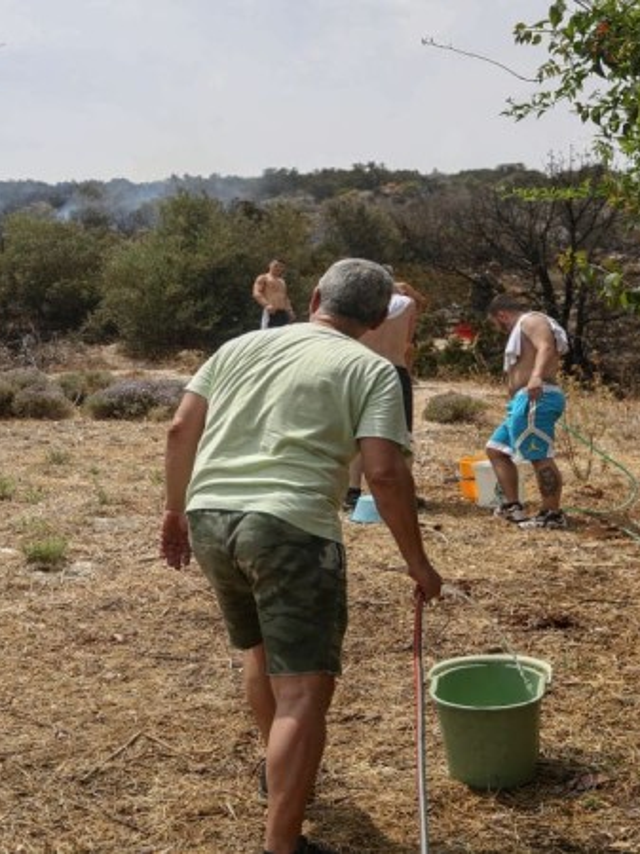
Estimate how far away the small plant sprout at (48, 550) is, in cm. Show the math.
Edge pixels: (22, 552), (68, 552)
True size ~ 23.3 cm
Apparent size = 68 - 22 = 46 px
Focal length ~ 1210 px
Distance from the camera = focal length * true size / apparent size = 1210 * 23.3 / 46 = 612.9 cm
